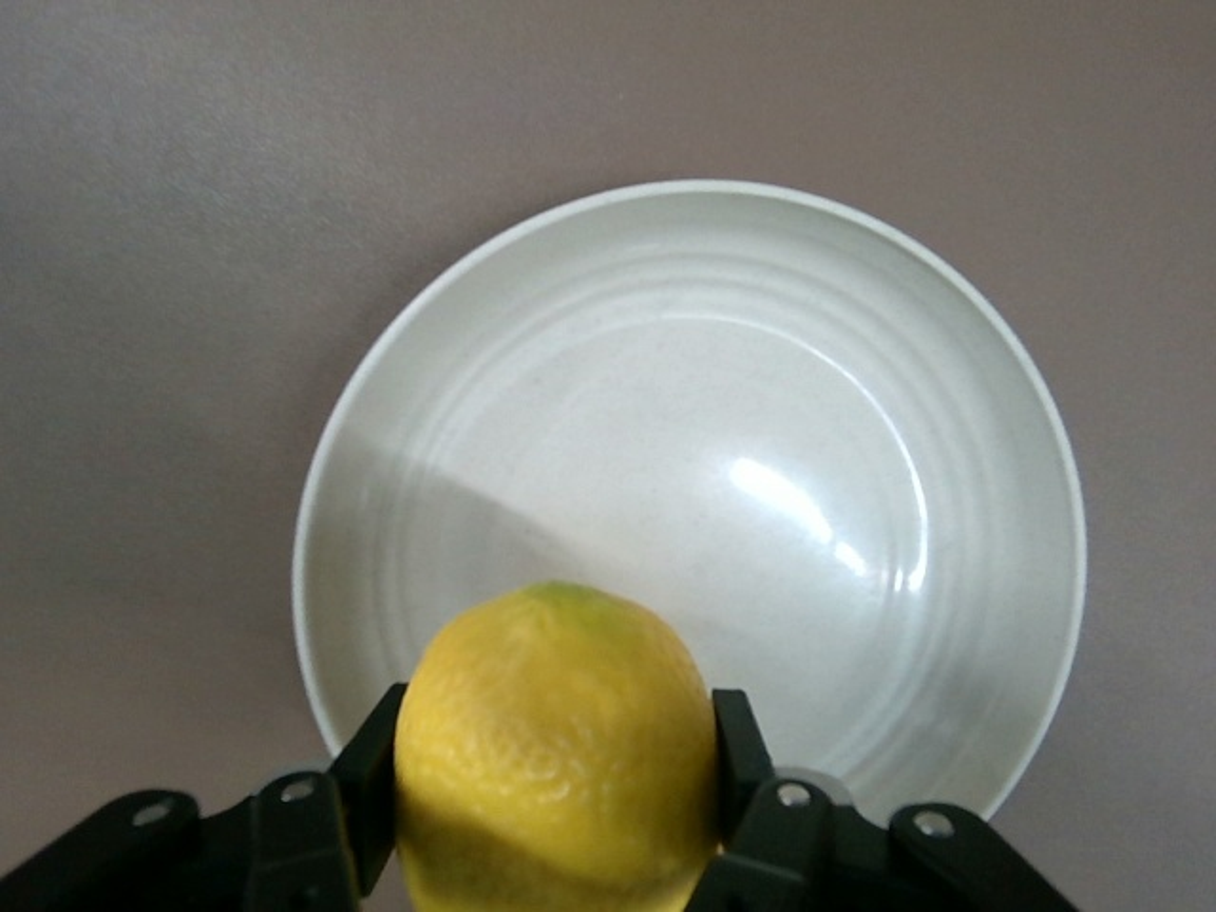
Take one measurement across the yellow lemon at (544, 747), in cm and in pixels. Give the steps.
Physical size: about 5.7 cm
Endpoints: (394, 747), (717, 747)
Apparent size = 717 - 394 = 323 px
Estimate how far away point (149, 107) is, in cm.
18.0
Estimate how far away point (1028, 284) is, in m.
0.206
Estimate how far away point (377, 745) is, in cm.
13.2
